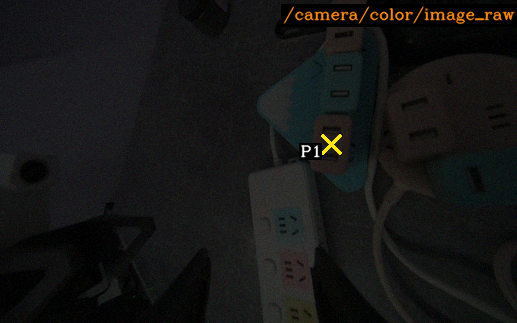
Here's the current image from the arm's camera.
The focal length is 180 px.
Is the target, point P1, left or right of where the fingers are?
Right
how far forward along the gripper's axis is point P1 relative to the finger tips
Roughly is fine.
6 cm
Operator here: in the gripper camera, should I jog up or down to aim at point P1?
Up
